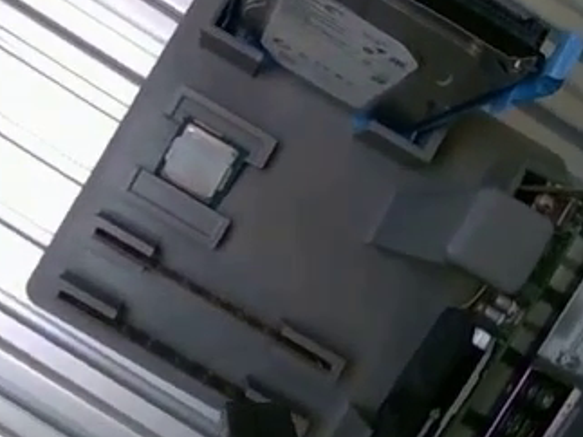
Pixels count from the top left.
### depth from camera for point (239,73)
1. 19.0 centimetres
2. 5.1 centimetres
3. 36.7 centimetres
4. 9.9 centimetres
3

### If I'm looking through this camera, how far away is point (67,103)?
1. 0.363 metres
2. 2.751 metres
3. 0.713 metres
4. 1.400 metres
1

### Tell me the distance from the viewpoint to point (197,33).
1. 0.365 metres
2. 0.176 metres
1

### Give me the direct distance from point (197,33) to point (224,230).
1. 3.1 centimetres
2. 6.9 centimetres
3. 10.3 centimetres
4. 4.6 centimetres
3

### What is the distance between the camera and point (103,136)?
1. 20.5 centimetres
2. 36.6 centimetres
2

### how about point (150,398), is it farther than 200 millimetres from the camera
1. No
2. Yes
2

